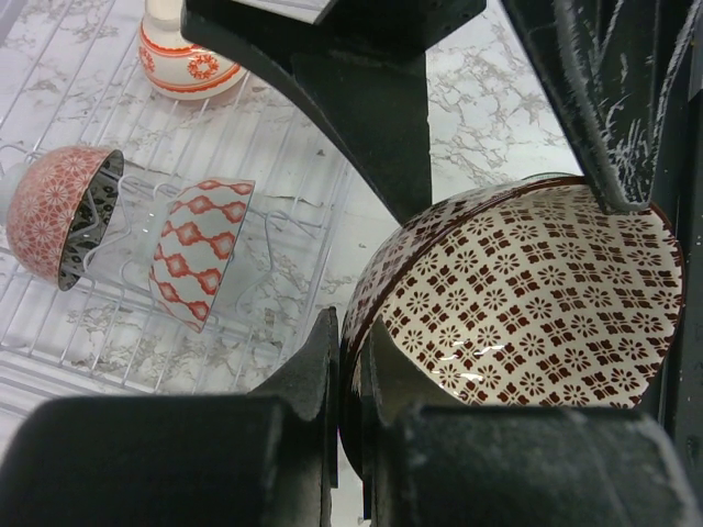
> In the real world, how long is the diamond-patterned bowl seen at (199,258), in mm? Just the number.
91
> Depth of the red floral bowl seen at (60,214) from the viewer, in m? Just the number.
0.280
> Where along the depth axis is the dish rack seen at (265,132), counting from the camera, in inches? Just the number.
16.7
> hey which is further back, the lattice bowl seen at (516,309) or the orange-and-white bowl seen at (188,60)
orange-and-white bowl
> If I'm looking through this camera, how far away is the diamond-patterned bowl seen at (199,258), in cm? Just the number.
25.7
